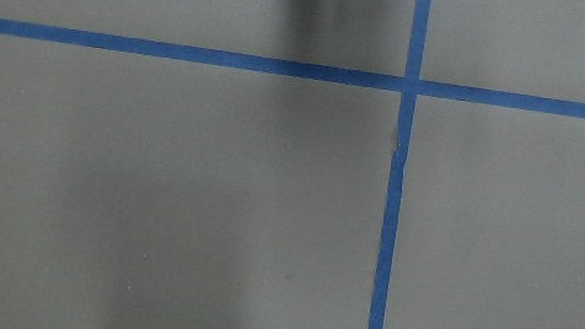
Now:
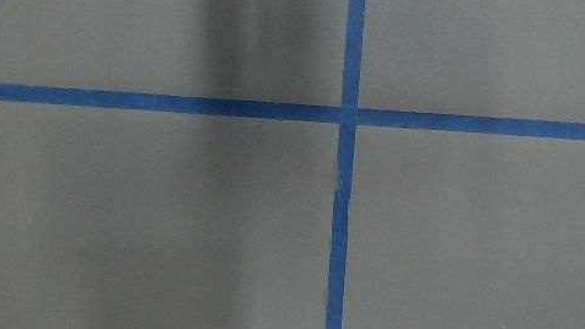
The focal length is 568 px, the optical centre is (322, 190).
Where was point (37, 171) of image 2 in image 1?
[127, 114]
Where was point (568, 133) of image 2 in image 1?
out of view
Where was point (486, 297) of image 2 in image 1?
[521, 258]
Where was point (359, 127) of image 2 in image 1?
[419, 96]
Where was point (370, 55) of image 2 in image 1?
[434, 33]
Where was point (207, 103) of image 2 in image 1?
[285, 65]
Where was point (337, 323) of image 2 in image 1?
[386, 271]
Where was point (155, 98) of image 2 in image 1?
[238, 57]
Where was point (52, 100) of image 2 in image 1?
[146, 51]
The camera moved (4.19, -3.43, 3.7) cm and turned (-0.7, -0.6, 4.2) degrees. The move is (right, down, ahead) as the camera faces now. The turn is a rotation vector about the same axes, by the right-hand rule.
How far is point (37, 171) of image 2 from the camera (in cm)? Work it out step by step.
Same point in image 1: (127, 114)
Lens distortion: small
Without the rotation = (127, 114) rotated by (0.7, 0.6, -4.2) degrees = (128, 121)
Parallax in x = 128 - 37 = 91 px
Pixels from centre = 128 - 322 = -194 px
Depth = (focal length * move right - pixels from centre * move ahead) / parallax = (568 * 4.19 - (-194) * 3.7) / 91 = (2379.92 - (-717.8)) / 91 = 3097.72 / 91 = 34.0 cm
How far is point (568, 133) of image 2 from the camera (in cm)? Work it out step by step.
Same point in image 1: out of view, so can't triangulate
Depth ~ 34.3 cm
